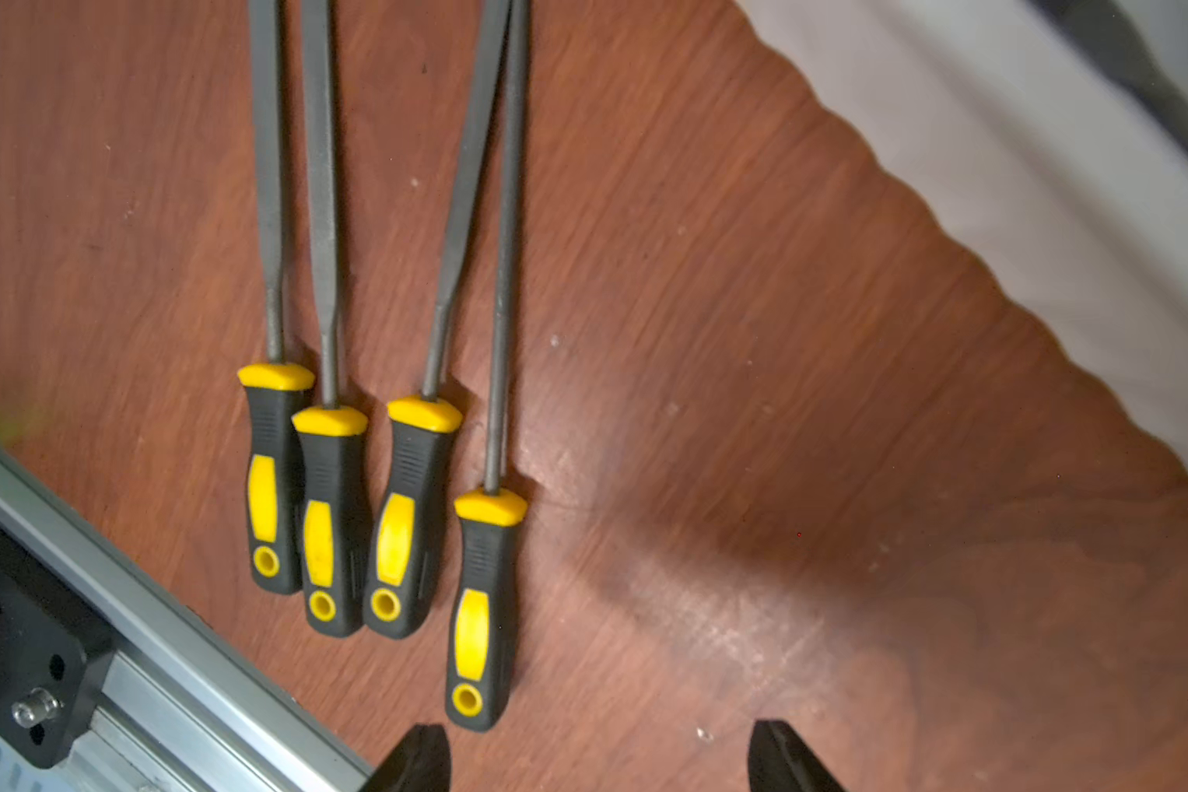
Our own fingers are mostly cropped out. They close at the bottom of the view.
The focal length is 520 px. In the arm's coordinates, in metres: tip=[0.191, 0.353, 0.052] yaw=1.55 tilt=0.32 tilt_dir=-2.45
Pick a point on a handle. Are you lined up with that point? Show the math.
Handle: pixel (411, 516)
Going straight down, the gripper lands at: (645, 633)
Gap right in the image ≈ -0.058 m
Gap up in the image ≈ 0.029 m
Image right, in the arm's axes = (cos(yaw), sin(yaw)) = (cos(1.55), sin(1.55)) = (0.021, 1.000)
Image up, in the arm's axes = (-sin(yaw), cos(yaw)) = (-1.000, 0.021)
Move = gap right × image right + gap up × image up = -0.058 × (0.021, 1.000) + 0.029 × (-1.000, 0.021) = (-0.030, -0.057) m
Goal = tip + move = (0.191, 0.353) + (-0.030, -0.057) = (0.161, 0.296) m
Distance to move = √((-0.030)² + (-0.057)²) = 0.064 m
Lined up (within 0.02 m)? 0.064 ≥ 0.02, so no
